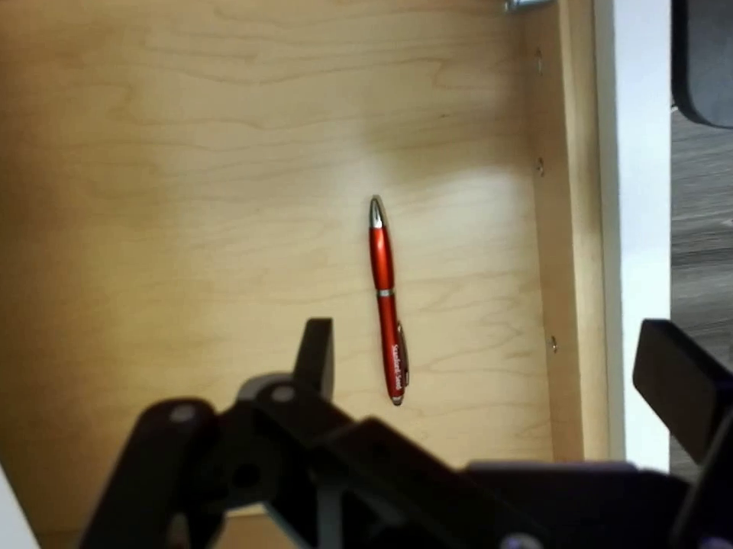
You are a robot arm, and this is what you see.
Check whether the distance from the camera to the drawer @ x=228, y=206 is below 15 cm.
No.
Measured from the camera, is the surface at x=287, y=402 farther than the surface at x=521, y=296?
No.
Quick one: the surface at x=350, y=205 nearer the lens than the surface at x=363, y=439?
No.
